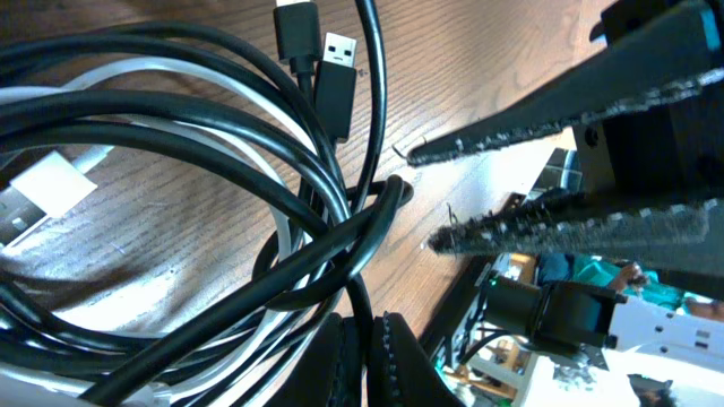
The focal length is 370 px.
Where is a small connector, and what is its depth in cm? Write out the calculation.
Pixel: (335, 83)
Edge pixels: (316, 86), (354, 90)
Apparent size = √((354 - 316)² + (90 - 86)²) = 38 px
Physical size ≈ 1.3 cm
Depth = focal length · physical size / apparent size = 370 · 1.3 / 38 = 12.7 cm
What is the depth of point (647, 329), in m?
0.340
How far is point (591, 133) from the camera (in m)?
0.139
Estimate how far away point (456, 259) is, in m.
0.433
